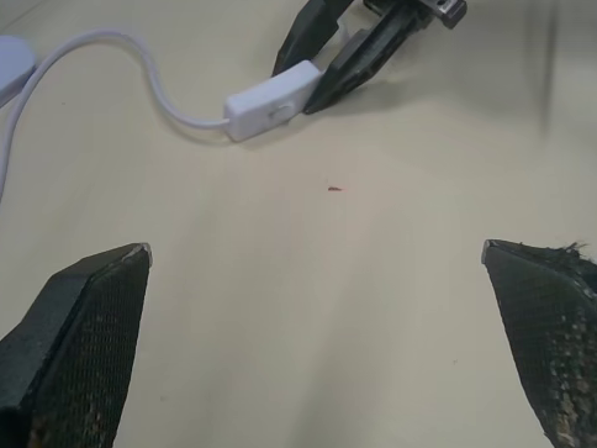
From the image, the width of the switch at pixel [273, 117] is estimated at 24 mm.
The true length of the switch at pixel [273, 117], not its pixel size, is 55 mm.
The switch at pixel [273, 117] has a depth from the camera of 262 mm.
